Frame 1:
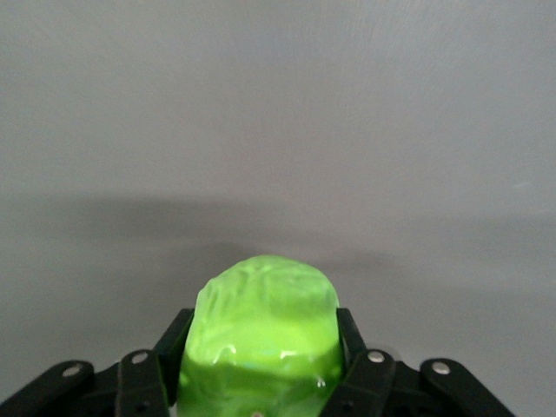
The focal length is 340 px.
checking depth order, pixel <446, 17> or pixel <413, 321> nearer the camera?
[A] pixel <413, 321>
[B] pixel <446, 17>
[B]
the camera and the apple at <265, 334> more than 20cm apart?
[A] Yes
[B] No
[B]
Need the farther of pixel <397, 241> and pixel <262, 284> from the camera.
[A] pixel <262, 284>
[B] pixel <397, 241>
[B]
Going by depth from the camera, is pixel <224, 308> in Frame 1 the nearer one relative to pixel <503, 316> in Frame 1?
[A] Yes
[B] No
[A]
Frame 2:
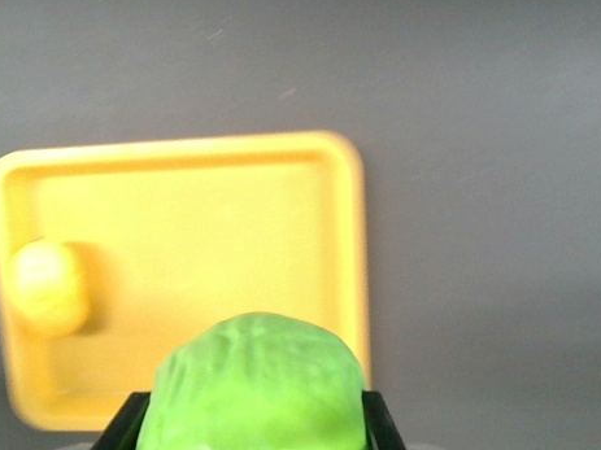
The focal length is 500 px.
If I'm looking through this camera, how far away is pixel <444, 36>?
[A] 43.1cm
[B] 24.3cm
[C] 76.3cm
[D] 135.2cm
[A]
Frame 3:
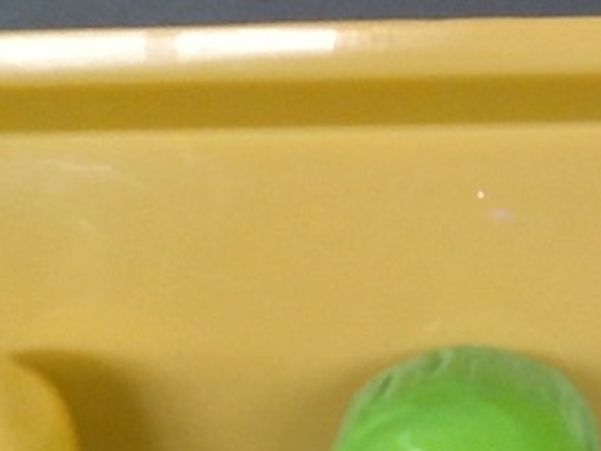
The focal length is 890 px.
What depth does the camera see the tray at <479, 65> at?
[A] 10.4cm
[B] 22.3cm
[B]
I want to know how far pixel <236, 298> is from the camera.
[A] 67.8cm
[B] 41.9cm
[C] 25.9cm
[C]
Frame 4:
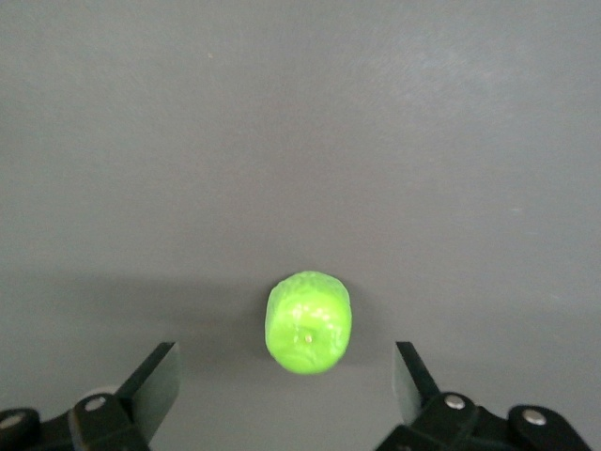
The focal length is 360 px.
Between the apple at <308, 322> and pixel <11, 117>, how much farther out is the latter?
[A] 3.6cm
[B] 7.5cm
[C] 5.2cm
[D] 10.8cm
[C]
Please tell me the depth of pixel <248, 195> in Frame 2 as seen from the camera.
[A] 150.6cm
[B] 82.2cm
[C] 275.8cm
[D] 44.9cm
[D]
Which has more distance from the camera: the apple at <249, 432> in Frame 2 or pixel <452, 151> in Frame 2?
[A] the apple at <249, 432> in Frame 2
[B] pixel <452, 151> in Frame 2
[B]
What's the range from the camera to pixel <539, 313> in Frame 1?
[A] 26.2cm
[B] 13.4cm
[A]
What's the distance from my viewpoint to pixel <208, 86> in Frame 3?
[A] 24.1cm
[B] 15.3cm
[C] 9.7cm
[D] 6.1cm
[A]
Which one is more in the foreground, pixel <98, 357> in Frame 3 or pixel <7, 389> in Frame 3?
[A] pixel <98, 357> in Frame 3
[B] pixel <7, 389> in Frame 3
[B]
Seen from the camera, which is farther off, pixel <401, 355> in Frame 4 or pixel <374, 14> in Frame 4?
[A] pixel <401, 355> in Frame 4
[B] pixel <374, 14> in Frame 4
[B]
